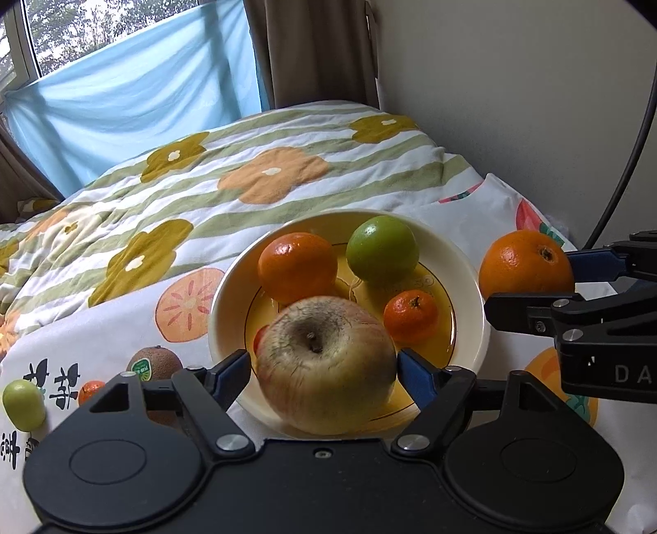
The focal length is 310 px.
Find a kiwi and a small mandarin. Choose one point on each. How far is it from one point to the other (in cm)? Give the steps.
Kiwi: at (155, 364), depth ≈ 18.9 cm
Small mandarin: at (411, 316), depth ≈ 19.4 cm
Difference in the image plane ≈ 18.0 cm
Depth difference = 19.4 - 18.9 = 0.5 cm
Distance = sqrt(difference in the image plane^2 + depth difference^2) = sqrt(18.0^2 + 0.5^2) = 18.0 cm
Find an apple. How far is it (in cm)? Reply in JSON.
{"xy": [326, 365], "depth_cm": 11.5}
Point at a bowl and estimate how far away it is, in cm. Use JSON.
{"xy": [472, 329], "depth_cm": 19.1}
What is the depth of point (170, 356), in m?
0.202
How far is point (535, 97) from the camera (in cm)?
51.5
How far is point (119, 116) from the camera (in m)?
1.043
